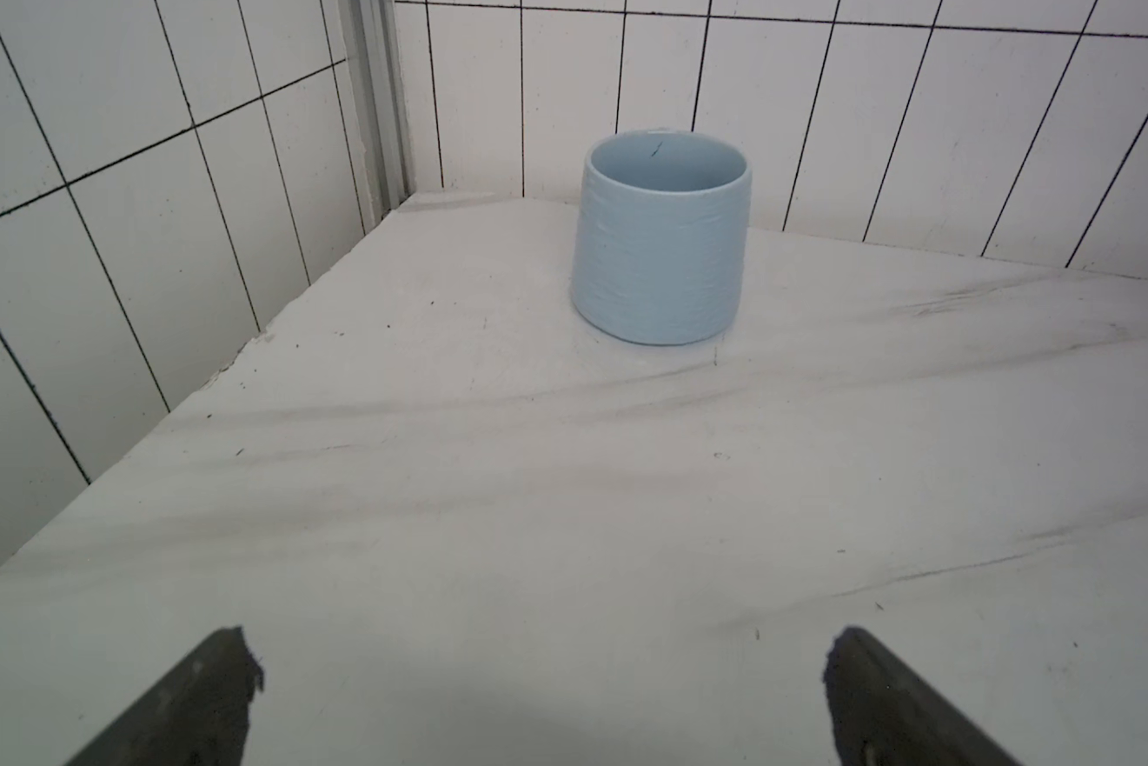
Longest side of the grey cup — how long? 129 millimeters
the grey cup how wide 88 millimeters
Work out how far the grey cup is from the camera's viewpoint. 297 millimeters
